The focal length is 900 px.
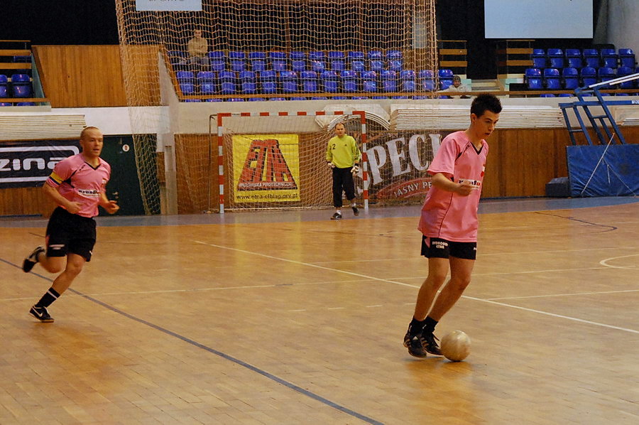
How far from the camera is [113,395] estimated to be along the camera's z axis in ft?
16.9

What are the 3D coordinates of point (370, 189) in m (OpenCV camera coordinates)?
(1.40, -0.63, 24.45)

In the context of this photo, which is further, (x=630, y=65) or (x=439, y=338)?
(x=630, y=65)

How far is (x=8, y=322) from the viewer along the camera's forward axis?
25.7ft

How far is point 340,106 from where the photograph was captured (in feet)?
78.1

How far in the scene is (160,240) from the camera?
15.5 meters

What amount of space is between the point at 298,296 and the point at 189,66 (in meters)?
16.0

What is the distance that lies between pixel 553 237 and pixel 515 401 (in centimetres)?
1003

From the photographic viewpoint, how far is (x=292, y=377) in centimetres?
555

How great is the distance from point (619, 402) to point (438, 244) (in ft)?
5.43

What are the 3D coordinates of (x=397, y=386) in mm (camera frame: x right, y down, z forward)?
(457, 1019, 5262)

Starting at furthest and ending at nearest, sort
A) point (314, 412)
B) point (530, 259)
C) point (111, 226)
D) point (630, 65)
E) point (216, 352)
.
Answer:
point (630, 65) > point (111, 226) > point (530, 259) > point (216, 352) > point (314, 412)

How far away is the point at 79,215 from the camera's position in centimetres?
797

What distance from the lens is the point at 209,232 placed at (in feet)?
55.8

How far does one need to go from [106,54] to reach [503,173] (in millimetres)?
11708

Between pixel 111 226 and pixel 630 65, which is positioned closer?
pixel 111 226

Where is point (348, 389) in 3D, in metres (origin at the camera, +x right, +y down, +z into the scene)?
(0.17, 1.02, 5.18)

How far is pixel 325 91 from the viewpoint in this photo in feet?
81.6

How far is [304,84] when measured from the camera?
24.7 metres

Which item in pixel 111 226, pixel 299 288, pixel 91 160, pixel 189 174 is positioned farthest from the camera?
pixel 189 174

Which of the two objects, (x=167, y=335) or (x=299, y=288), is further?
(x=299, y=288)

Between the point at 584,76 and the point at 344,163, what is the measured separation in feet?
40.8

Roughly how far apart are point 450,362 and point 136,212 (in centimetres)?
1856
